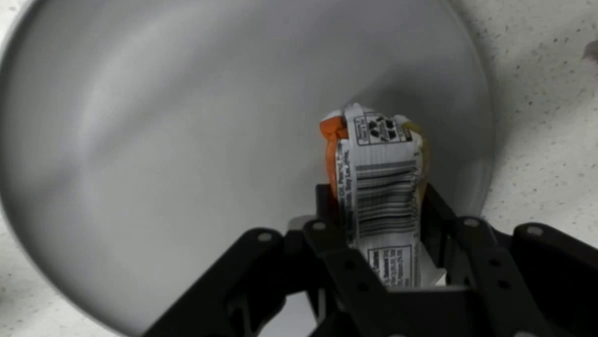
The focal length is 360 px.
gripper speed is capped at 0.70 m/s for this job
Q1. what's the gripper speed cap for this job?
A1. 0.70 m/s

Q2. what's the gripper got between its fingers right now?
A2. it's got a small wrapped packet with a barcode on it.

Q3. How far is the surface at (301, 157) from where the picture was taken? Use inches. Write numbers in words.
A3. eight inches

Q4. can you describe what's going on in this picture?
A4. a black gripper is at the bottom of the view, with a small white and orange packet between its fingers. behind it is a big round grey plate on a pale speckled surface.

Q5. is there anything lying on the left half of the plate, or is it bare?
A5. the left half of the plate is bare.

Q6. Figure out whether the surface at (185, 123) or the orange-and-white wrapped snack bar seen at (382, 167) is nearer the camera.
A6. the orange-and-white wrapped snack bar seen at (382, 167)

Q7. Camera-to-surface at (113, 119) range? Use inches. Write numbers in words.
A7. eight inches

